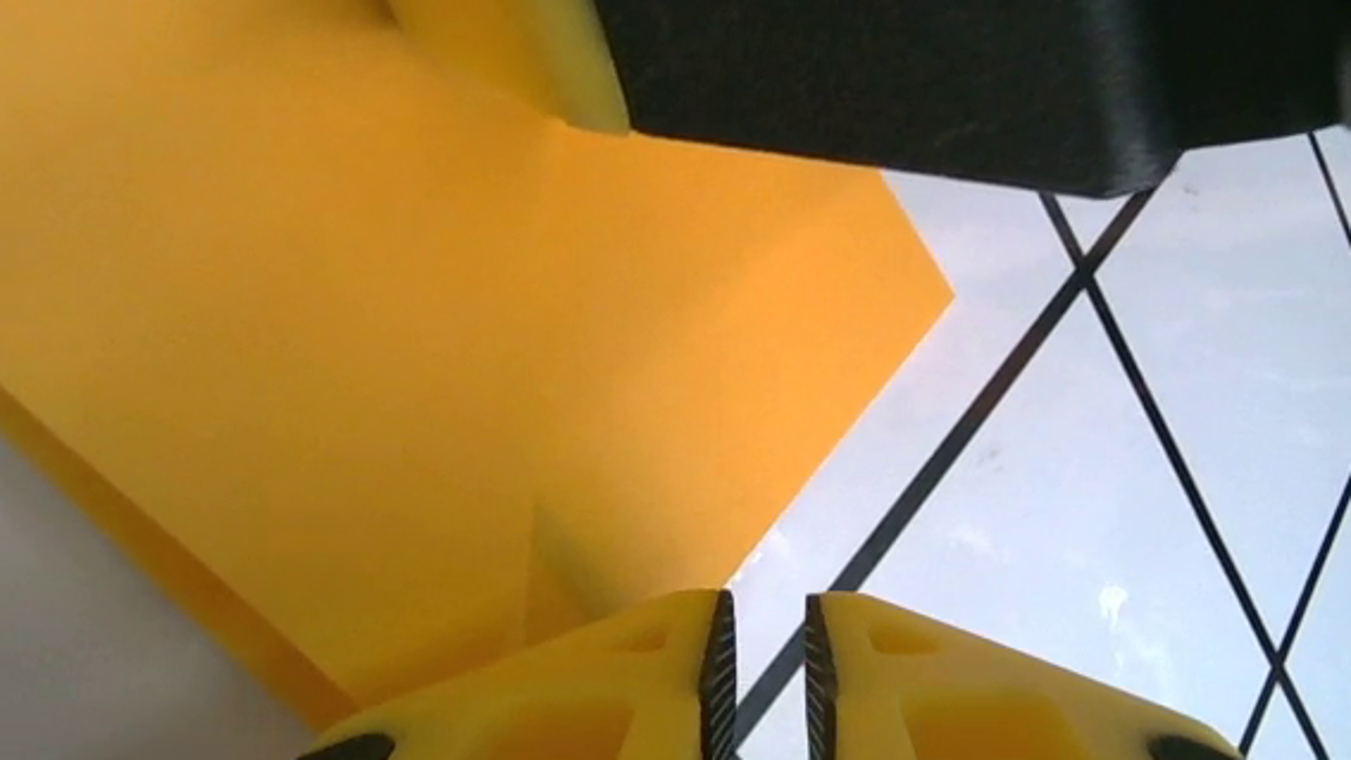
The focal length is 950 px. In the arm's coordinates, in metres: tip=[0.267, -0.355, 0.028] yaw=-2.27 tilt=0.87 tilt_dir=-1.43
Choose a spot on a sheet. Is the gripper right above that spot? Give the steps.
Sheet: at (310, 308)
Going straight down, the gripper lands at: (667, 606)
Gap right in the picture ≈ -0.040 m
Gap up in the picture ≈ 0.032 m
Picture right, in the arm's axes = (cos(yaw), sin(yaw)) = (cos(-2.27), sin(-2.27)) = (-0.644, -0.765)
Picture up, in the arm's axes = (-sin(yaw), cos(yaw)) = (0.765, -0.644)
Move = gap right * picture right + gap up * picture up = -0.040 * (-0.644, -0.765) + 0.032 * (0.765, -0.644) = (0.050, 0.010) m
New position = tip + move = (0.267, -0.355) + (0.050, 0.010) = (0.317, -0.345) m
Length of the move = sqrt(0.050^2 + 0.010^2) = 0.051 m
Lined up (within 0.02 m)? 0.051 >= 0.02, so no
